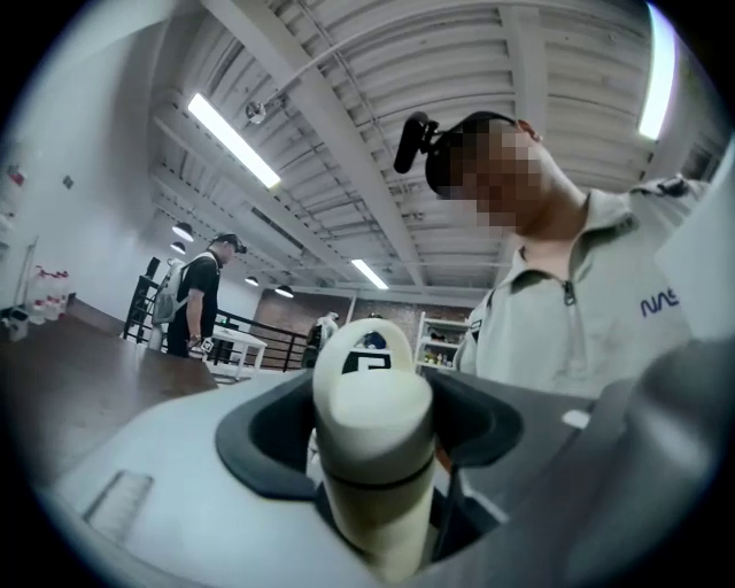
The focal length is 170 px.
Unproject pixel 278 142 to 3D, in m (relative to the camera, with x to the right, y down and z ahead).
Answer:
(-1.021, -1.665, 1.456)

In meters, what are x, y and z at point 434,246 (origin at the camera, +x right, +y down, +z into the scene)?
(1.079, -0.733, 2.705)

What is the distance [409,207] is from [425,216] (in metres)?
0.26

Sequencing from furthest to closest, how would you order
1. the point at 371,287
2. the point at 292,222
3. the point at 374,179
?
1. the point at 371,287
2. the point at 292,222
3. the point at 374,179

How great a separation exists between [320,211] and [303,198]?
34.2cm

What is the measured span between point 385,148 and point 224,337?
103.93 inches

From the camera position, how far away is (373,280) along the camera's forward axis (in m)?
3.22

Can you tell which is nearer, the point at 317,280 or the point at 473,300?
the point at 473,300

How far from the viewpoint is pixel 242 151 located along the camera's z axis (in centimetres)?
104.5

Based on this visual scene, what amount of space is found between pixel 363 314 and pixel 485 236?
3110 mm

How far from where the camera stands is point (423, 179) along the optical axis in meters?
1.64

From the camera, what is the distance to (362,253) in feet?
11.50

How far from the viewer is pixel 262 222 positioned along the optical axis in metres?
2.59

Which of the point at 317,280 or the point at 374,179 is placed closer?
the point at 374,179

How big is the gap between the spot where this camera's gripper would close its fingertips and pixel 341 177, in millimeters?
2256

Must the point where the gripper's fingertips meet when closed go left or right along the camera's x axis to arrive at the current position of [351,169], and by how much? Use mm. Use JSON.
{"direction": "left", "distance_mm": 164}

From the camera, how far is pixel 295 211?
2.63 m

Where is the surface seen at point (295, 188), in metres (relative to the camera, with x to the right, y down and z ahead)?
(-1.043, -1.445, 2.137)

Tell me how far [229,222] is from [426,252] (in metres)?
4.12

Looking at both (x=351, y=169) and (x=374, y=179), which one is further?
(x=374, y=179)

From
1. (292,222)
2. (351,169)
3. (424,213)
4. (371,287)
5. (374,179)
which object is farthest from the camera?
(371,287)

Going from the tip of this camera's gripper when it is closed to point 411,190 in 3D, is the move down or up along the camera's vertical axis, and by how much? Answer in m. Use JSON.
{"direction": "up", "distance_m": 1.222}

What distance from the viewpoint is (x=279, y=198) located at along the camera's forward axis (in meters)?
2.36

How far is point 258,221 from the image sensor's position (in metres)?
2.58

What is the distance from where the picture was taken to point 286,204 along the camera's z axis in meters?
2.50

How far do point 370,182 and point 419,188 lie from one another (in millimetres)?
593

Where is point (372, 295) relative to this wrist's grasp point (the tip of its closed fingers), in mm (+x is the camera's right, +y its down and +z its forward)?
(76, 76, 4219)
